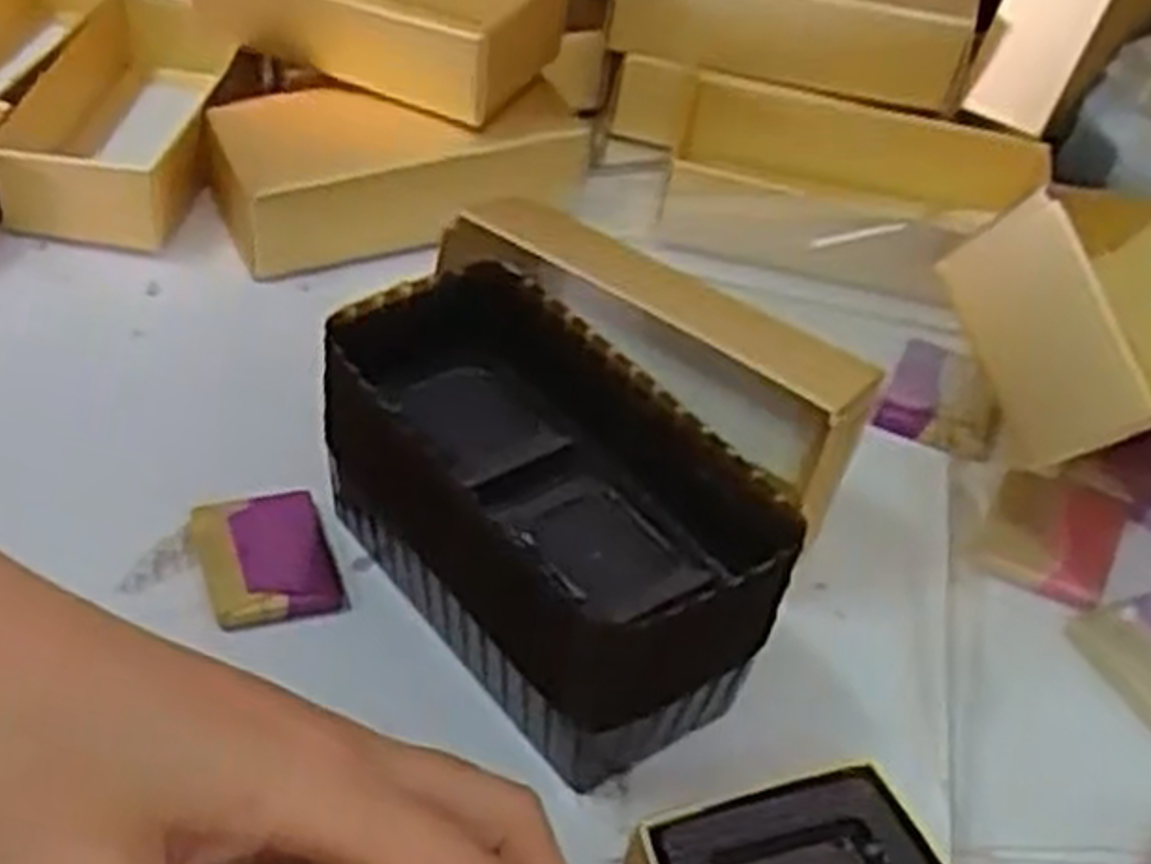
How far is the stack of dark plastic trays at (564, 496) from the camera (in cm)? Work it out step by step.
Opposite edges: (367, 296), (724, 712)
Real span ≈ 13.1 cm
Apparent span = sqrt((724 - 367)^2 + (712 - 296)^2) = 548 px
Focal length ≈ 1410 px
Distance from the camera = focal length * real span / apparent span = 1410 * 13.1 / 548 = 33.7 cm
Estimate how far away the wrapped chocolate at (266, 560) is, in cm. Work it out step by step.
Opposite edges: (200, 574), (332, 549)
Real span ≈ 3.5 cm
Apparent span = sqrt((332 - 200)^2 + (574 - 549)^2) = 134 px
Distance from the camera = focal length * real span / apparent span = 1410 * 3.5 / 134 = 36.8 cm
